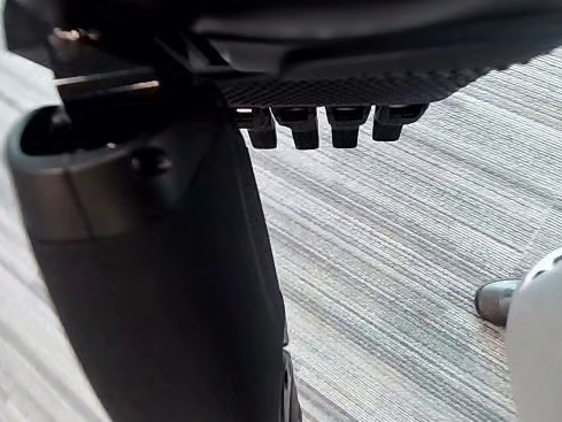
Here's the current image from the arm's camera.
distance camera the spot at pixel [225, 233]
0.057 meters

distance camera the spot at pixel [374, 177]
0.572 meters

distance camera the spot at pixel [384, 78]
0.062 meters

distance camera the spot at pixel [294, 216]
0.615 meters

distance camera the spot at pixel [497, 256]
0.504 meters

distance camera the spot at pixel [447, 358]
0.517 meters

